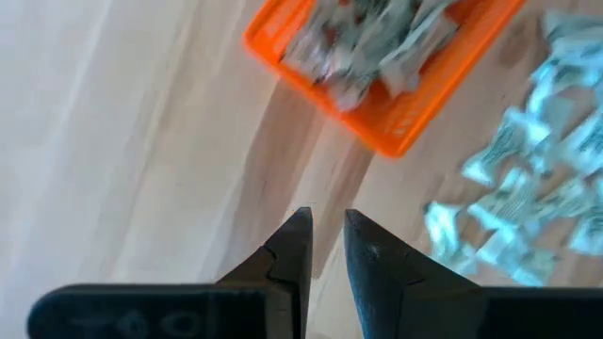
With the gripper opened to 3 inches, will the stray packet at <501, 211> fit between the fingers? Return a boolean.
true

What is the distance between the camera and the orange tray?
8.5 inches

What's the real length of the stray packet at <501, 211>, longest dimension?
2.1 inches

